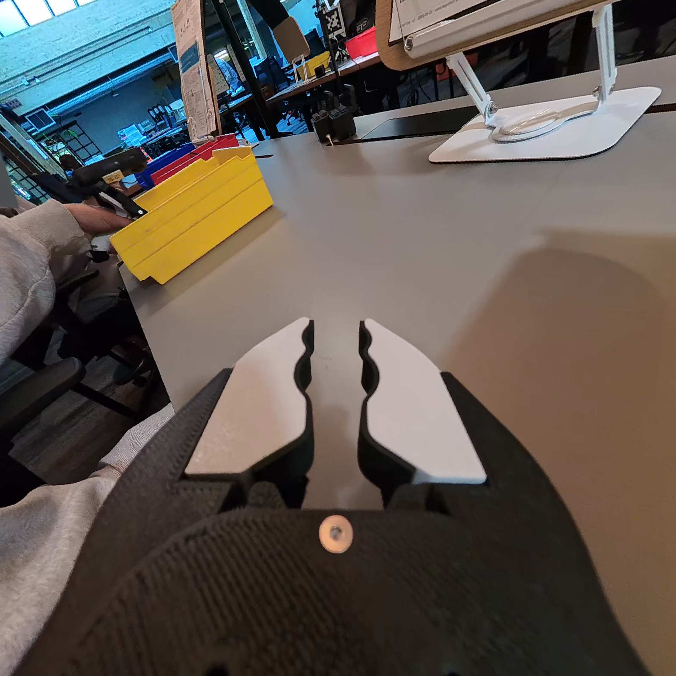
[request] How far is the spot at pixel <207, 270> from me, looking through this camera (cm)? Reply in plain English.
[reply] Measured from the camera, the spot at pixel <207, 270> is 47.7 cm away.
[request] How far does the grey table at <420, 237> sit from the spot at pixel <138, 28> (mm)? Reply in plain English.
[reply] As the crow flies, the spot at pixel <138, 28> to the grey table at <420, 237> is 7728 mm.
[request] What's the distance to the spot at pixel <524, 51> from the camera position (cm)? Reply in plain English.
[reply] Relative to the camera, the spot at pixel <524, 51> sits at a depth of 260.8 cm.
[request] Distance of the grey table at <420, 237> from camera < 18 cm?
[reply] No.
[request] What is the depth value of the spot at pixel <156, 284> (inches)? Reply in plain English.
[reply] Relative to the camera, the spot at pixel <156, 284> sits at a depth of 20.6 in.
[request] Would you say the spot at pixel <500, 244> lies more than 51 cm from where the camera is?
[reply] No.
